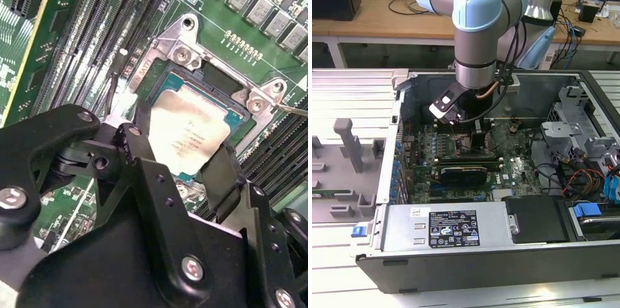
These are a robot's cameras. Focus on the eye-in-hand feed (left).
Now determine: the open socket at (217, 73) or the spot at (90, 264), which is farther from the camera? the open socket at (217, 73)
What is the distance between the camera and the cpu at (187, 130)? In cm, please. about 14.8 cm
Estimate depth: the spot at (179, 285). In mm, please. about 57 mm
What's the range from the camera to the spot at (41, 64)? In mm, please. about 128 mm
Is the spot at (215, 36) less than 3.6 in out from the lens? nope
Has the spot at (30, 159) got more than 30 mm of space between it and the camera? yep
